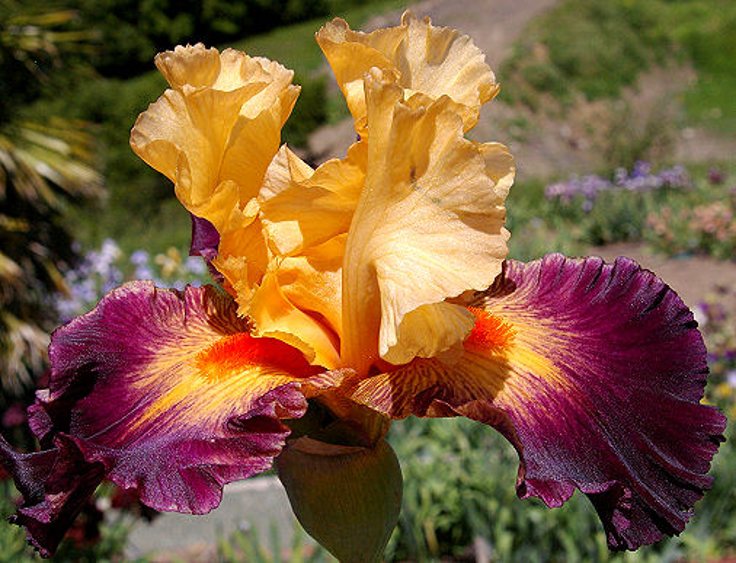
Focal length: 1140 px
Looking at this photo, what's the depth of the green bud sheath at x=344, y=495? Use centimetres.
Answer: Around 24.3 centimetres.
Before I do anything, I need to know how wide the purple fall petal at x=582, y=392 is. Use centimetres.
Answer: Looks like 5.7 centimetres.
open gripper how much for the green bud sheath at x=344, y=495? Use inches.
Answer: 1.0 inches or so.
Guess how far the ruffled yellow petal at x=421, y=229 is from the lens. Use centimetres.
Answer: Its depth is about 24.0 centimetres.
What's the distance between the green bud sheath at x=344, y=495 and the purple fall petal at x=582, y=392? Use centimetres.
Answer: Somewhere around 5.6 centimetres.
